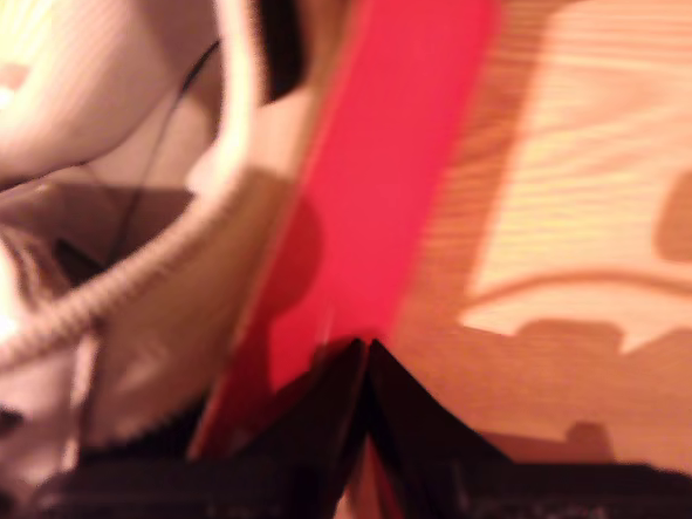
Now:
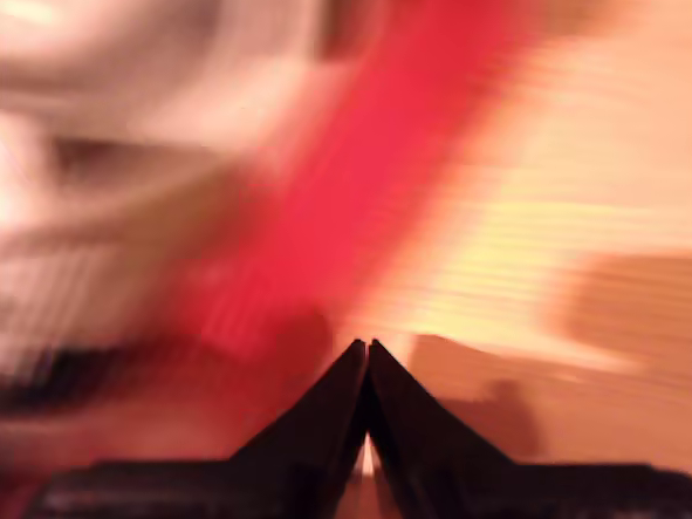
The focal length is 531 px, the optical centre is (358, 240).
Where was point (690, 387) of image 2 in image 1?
[549, 329]
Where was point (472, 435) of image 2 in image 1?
on the gripper
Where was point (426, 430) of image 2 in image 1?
on the gripper
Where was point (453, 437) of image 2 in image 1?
on the gripper
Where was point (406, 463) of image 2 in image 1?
on the gripper
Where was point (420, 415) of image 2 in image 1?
on the gripper
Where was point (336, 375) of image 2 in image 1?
on the gripper
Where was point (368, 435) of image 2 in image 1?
on the gripper
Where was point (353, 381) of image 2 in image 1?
on the gripper
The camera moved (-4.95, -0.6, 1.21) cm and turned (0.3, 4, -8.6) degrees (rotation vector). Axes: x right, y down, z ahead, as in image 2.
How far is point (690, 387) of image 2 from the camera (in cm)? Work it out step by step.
Same point in image 1: (549, 329)
Lens distortion: small
Corrected for the turn = (549, 329) rotated by (-0.3, -4, 8.6) degrees = (493, 354)
Parallax in x = 493 − 690 = -197 px
Pixels from centre = 493 − 358 = 135 px
Depth = (focal length × move right − pixels from centre × move ahead) ÷ parallax = (531 × (-4.95) − 135 × 1.21) ÷ (-197) = (-2628.45 − 163.35) ÷ (-197) = -2791.8 ÷ (-197) = 14.2 cm
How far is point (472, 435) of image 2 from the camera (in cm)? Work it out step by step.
Same point in image 1: it moves with the camera, so can't triangulate
Depth by eye ≈ 8.6 cm
